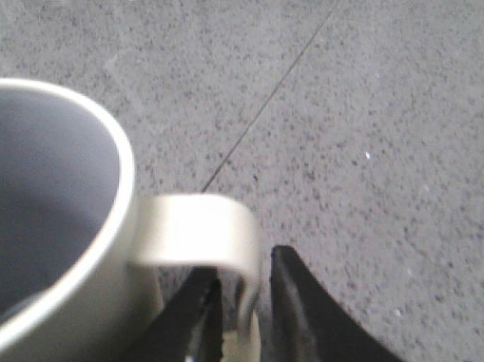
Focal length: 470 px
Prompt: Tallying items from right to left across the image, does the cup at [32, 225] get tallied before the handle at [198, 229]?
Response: no

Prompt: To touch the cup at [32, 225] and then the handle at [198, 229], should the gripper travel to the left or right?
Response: right

